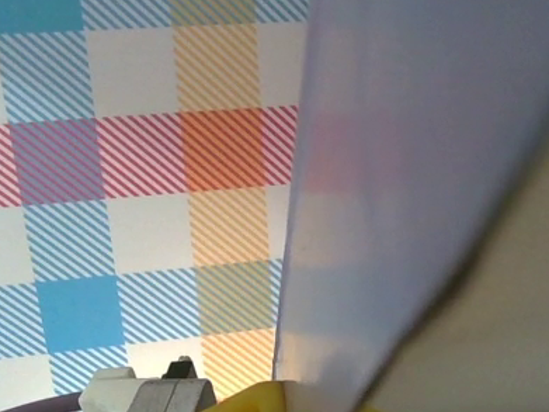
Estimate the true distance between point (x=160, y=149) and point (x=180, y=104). about 53 millimeters
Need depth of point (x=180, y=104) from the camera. about 589 millimeters
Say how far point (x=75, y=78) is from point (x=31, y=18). about 68 millimeters
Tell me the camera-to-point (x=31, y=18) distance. about 551 millimeters
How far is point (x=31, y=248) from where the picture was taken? about 601 millimeters
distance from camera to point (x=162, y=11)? about 566 millimeters
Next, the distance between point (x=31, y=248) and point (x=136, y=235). about 113 millimeters
